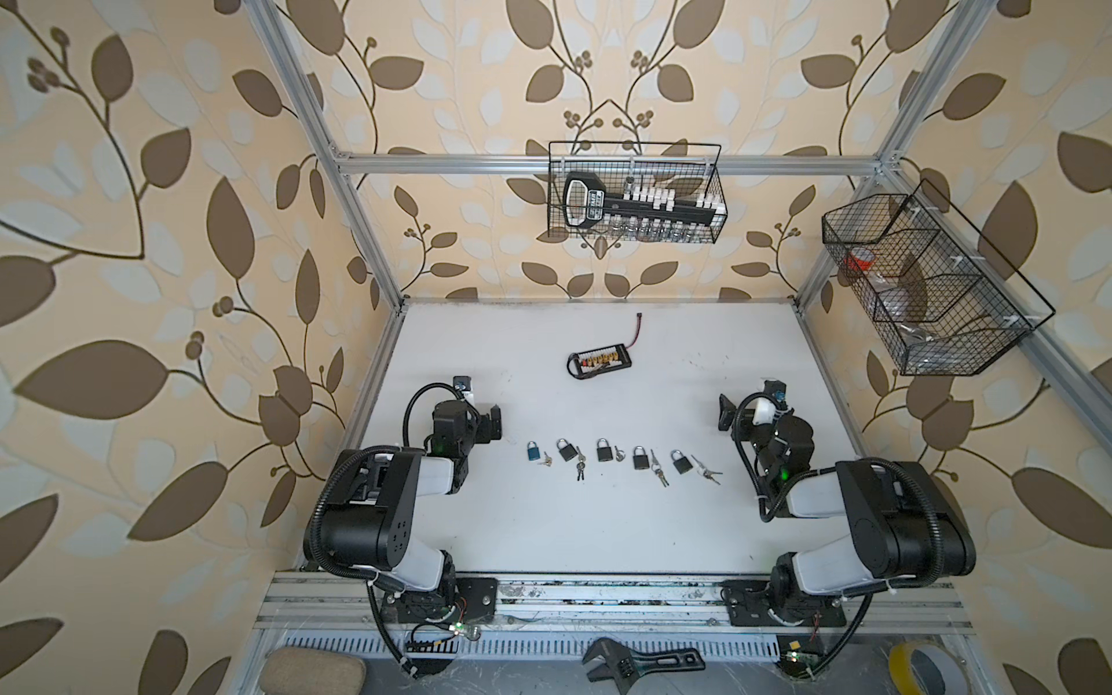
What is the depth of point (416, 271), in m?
1.199
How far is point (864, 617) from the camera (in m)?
0.702
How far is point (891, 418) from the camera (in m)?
0.931
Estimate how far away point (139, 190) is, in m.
0.542
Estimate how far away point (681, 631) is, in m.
0.731
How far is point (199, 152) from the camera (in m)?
0.624
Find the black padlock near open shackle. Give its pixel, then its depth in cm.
(604, 453), 93.5 cm
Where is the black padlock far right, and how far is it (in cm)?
(682, 464), 91.9 cm
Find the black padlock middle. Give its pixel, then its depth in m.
(641, 461), 0.921 m
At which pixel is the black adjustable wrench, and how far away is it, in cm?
(621, 667), 68.2 cm
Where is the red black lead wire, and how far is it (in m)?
(639, 315), 1.194 m
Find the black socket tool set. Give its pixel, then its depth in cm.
(586, 202), 86.4 cm
